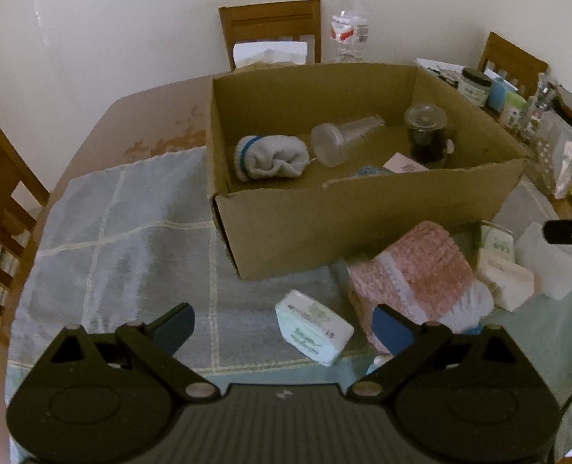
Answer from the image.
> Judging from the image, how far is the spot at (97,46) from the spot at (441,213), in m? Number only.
1.306
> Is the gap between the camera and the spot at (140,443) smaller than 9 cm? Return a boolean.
True
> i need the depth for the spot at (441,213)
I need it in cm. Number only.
21.7
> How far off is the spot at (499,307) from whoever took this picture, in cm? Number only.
21.1
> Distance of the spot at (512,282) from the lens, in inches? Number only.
7.3
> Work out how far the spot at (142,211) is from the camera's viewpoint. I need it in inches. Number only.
11.9
